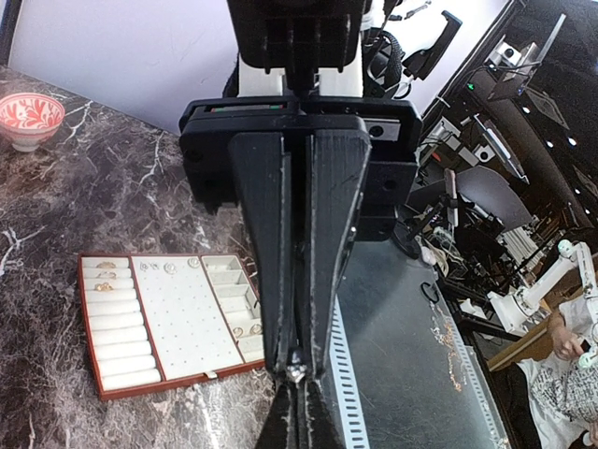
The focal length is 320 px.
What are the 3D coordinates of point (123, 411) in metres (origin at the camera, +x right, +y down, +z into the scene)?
(-0.151, 0.166, 0.228)

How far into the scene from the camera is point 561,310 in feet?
2.534

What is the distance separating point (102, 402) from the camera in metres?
0.222

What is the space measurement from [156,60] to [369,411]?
29.25 inches

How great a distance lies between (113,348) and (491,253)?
3.977m

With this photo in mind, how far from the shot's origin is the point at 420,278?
2.464 ft

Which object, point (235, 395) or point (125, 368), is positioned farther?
point (235, 395)

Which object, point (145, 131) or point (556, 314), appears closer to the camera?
point (145, 131)

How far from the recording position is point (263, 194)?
10.1 cm

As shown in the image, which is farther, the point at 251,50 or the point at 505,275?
the point at 505,275

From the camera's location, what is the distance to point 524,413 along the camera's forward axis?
0.583 metres

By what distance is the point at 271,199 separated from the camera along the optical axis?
10.0cm

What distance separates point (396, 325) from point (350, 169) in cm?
51.6

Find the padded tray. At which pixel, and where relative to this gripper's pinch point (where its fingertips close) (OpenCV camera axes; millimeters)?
[182,327], offset (-114, 50, 213)

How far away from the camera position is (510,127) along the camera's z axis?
429.7 centimetres

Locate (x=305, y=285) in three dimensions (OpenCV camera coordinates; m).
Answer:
(0.004, 0.018, 0.094)

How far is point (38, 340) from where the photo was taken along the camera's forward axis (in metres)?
0.222

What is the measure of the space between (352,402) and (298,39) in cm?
40.9
